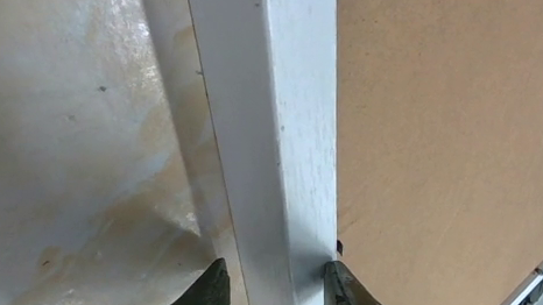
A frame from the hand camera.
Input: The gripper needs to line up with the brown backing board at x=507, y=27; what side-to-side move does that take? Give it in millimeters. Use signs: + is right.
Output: 84
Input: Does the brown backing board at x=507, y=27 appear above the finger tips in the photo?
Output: yes
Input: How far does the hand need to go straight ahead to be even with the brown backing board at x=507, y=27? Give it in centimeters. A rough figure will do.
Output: 9
